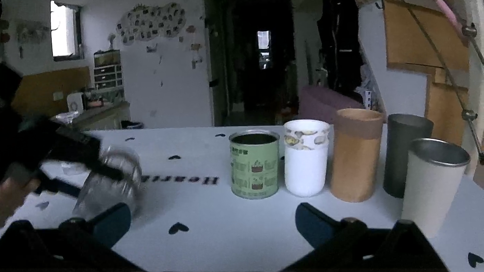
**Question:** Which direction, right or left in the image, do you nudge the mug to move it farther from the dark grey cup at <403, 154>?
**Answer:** left

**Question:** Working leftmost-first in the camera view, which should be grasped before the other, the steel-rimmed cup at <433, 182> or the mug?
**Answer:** the mug

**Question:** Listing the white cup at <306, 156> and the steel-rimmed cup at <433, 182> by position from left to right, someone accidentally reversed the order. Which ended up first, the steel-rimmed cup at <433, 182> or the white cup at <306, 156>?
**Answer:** the steel-rimmed cup

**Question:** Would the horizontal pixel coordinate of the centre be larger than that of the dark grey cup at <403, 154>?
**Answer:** no

